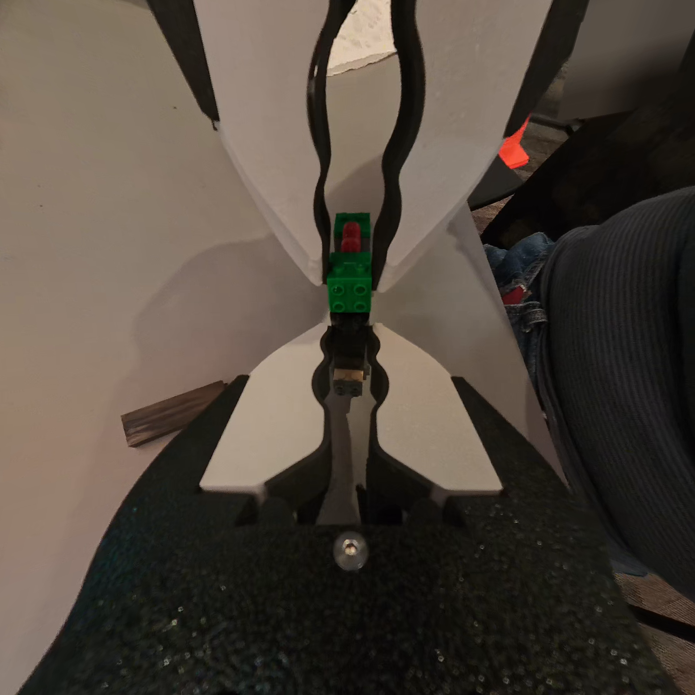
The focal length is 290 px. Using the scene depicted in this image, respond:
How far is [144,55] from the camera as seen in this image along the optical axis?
0.833 feet

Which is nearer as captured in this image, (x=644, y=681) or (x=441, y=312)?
(x=644, y=681)

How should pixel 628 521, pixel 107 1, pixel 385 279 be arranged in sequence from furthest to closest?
pixel 107 1 → pixel 628 521 → pixel 385 279

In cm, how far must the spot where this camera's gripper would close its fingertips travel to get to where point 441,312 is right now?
11.3

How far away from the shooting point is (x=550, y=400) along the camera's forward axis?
232 mm

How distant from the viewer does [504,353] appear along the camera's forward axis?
0.752 feet

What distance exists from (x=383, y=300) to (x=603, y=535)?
0.248 m

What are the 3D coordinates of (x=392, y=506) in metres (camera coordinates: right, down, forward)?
(0.025, 0.090, 0.165)

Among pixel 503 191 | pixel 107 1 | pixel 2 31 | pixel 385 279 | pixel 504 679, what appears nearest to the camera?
pixel 504 679

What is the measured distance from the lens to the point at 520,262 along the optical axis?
0.298m

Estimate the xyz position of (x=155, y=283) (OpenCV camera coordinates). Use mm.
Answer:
(-119, -40, 180)

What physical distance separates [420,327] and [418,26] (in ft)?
0.571

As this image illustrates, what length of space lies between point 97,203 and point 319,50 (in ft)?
0.672

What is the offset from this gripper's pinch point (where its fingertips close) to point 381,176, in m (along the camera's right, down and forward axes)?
(0.032, -0.151, 0.129)

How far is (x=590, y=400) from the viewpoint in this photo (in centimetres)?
20.1

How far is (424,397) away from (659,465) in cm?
19.3

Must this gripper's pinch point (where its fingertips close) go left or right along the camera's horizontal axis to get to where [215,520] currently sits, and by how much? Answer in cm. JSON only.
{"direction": "left", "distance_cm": 2.6}

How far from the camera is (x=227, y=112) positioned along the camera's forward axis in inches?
2.61

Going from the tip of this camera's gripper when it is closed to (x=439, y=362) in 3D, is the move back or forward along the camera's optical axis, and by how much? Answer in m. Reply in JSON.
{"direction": "forward", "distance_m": 0.067}

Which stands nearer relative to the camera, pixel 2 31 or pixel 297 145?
pixel 297 145

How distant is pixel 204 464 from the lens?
0.221 ft

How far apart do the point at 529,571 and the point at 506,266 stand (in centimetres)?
29.7

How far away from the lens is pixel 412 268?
23.9 centimetres

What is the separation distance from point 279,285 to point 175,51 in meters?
0.144

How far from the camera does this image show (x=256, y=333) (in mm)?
184

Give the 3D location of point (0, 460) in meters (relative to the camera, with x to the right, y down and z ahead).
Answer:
(-0.156, 0.051, 0.131)

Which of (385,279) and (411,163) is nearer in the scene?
(411,163)
